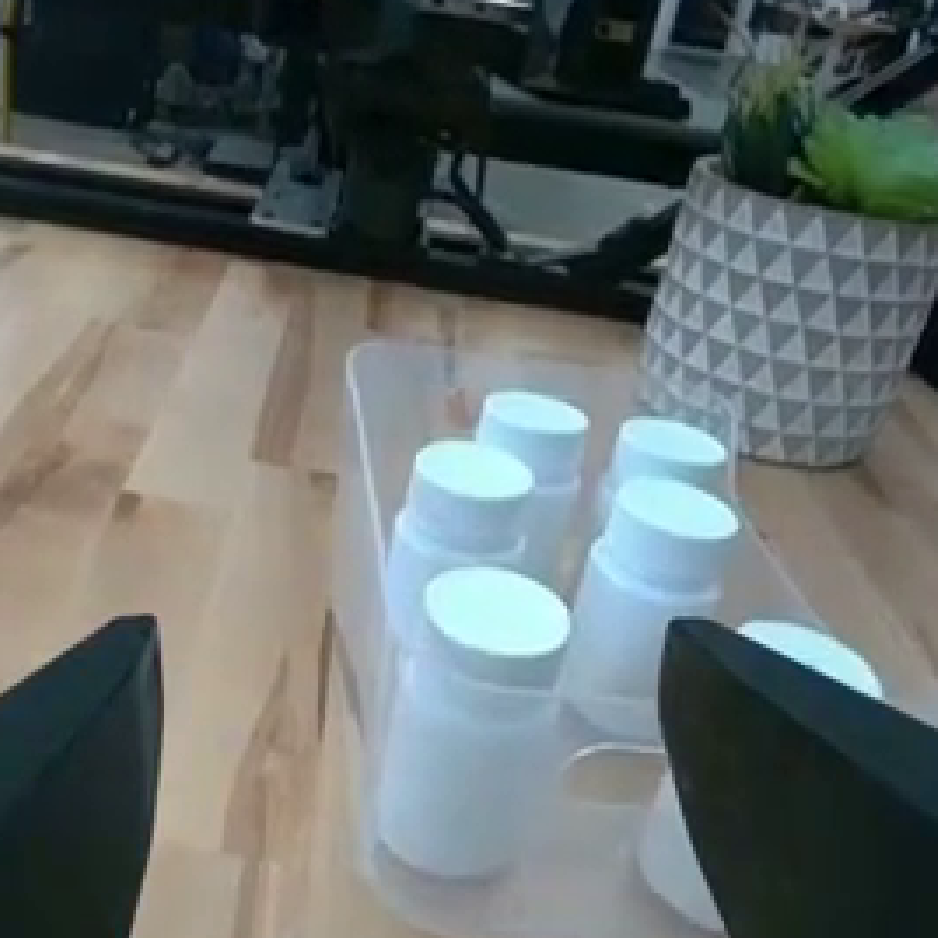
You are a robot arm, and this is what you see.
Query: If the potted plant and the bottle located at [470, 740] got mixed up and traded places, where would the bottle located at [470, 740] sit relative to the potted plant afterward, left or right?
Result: Right.
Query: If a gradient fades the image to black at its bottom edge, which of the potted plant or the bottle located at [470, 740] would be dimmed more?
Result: The bottle.
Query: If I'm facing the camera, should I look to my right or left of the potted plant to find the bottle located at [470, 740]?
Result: Right.
